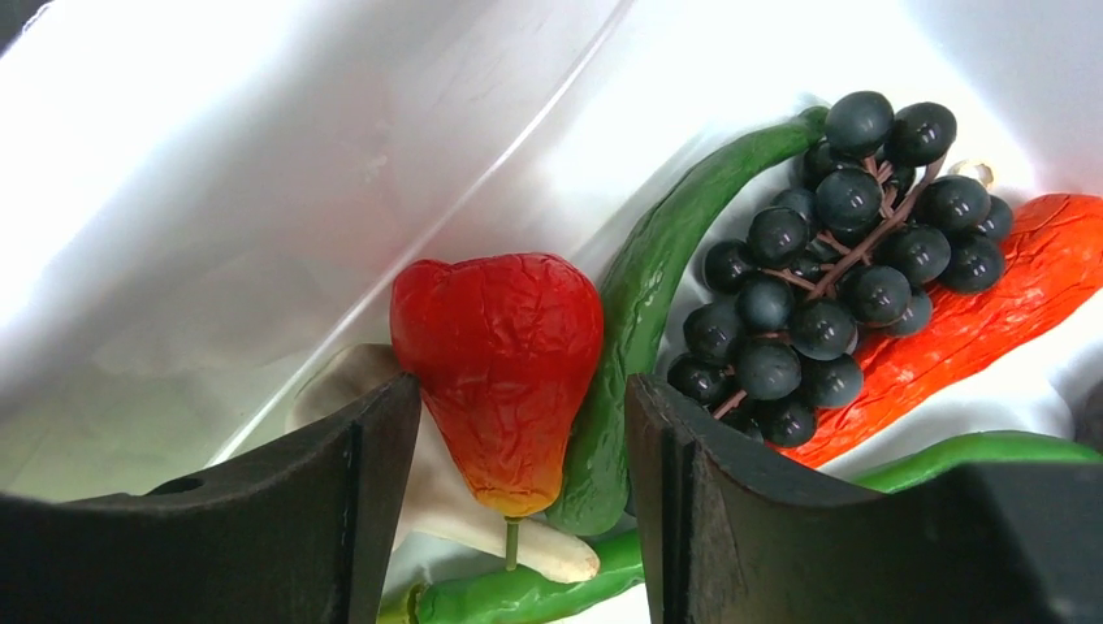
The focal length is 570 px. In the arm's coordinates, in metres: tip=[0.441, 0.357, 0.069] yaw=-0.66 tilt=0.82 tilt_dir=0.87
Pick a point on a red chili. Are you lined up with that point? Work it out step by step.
Red chili: at (496, 317)
Spot straight below the gripper: (520, 382)
Offset right in the image ≈ -0.006 m
Offset up in the image ≈ 0.018 m
Image right, in the arm's axes = (cos(yaw), sin(yaw)) = (cos(-0.66), sin(-0.66)) = (0.790, -0.613)
Image up, in the arm's axes = (-sin(yaw), cos(yaw)) = (0.613, 0.790)
Move = offset right × image right + offset up × image up = -0.006 × (0.790, -0.613) + 0.018 × (0.613, 0.790) = (0.006, 0.018) m
Target = tip + move = (0.441, 0.357) + (0.006, 0.018) = (0.447, 0.375) m
Distance to move = √(0.006² + 0.018²) = 0.019 m
Lined up (within 0.02 m)? 0.019 < 0.02, so yes
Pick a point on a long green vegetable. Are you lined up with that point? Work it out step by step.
Long green vegetable: at (641, 280)
Spot straight below the gripper: (520, 382)
Offset right in the image ≈ 0.037 m
Offset up in the image ≈ 0.027 m
Image right, in the arm's axes = (cos(yaw), sin(yaw)) = (cos(-0.66), sin(-0.66)) = (0.790, -0.613)
Image up, in the arm's axes = (-sin(yaw), cos(yaw)) = (0.613, 0.790)
Move = offset right × image right + offset up × image up = 0.037 × (0.790, -0.613) + 0.027 × (0.613, 0.790) = (0.046, -0.001) m
Target = tip + move = (0.441, 0.357) + (0.046, -0.001) = (0.487, 0.356) m
Distance to move = √(0.046² + (-0.001)²) = 0.046 m
Lined up (within 0.02 m)? 0.046 ≥ 0.02, so no
